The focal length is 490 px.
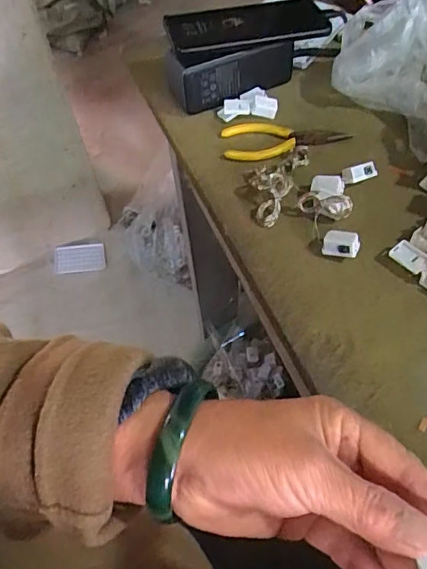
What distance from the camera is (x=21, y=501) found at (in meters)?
0.248

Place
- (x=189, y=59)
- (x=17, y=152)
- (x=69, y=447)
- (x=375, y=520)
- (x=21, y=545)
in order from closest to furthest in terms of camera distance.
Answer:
(x=375, y=520), (x=69, y=447), (x=21, y=545), (x=189, y=59), (x=17, y=152)

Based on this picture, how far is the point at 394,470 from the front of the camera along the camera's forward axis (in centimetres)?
22.9

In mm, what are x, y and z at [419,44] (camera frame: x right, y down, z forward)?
(202, -236, 473)

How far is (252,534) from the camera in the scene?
0.820ft

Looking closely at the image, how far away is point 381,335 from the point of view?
354 mm

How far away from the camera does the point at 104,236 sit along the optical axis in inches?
52.51

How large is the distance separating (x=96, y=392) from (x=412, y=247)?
0.270 meters

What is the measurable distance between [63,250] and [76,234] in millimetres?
56

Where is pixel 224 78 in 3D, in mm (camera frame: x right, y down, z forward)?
(11, -207, 485)

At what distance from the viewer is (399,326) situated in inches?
14.06

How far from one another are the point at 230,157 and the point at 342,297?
179 mm

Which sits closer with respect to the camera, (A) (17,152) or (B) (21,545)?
(B) (21,545)

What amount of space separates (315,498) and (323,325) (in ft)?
0.543

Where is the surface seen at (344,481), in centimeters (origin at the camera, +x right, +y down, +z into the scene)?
(5.6, 8.4, 21.3)

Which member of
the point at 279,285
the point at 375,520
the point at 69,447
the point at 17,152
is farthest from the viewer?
the point at 17,152

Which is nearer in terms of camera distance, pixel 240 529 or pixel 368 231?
pixel 240 529

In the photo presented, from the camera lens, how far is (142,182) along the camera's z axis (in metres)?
1.546

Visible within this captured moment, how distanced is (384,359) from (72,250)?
42.50 inches

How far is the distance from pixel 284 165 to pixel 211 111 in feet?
0.385

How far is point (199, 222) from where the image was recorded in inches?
28.34

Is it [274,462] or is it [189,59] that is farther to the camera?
[189,59]

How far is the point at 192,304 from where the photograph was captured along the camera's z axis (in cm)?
118.6
